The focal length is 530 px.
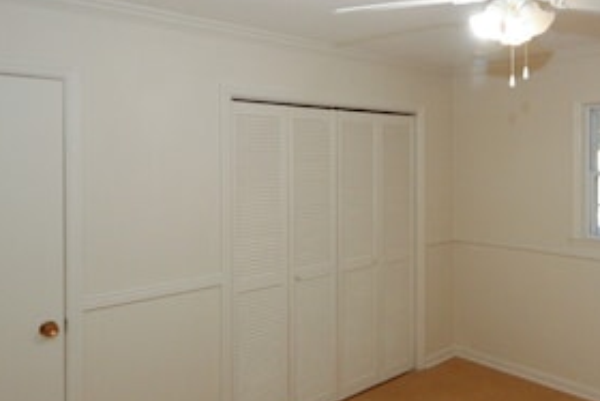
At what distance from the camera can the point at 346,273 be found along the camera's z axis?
12.7 feet

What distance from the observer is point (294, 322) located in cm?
365

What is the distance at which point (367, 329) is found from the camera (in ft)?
13.1

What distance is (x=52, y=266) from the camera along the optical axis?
112 inches

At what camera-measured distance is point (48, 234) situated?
2.83m

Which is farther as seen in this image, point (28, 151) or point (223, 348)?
point (223, 348)

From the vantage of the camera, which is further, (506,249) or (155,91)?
(506,249)

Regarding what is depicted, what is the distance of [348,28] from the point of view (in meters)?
3.14

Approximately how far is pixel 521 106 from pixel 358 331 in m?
2.10

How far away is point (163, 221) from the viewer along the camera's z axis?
3122 millimetres

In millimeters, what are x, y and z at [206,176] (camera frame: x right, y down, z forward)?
(-461, -131, 3232)

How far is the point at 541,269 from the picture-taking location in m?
3.74

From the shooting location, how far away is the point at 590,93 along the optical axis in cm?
333

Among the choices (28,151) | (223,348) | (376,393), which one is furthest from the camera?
(376,393)

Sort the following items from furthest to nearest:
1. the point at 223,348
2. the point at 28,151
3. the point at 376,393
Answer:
the point at 376,393 > the point at 223,348 > the point at 28,151

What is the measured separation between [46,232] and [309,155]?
151 cm

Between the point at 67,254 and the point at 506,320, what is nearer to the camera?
the point at 67,254

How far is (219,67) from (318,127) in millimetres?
758

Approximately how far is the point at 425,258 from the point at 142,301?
2.16 metres

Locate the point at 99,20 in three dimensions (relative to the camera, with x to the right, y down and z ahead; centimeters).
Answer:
(-89, -87, 291)

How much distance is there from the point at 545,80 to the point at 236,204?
2.34 meters

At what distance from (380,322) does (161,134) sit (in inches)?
81.8

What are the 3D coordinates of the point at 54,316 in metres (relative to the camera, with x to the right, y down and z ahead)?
(-1.06, 0.54, 2.87)
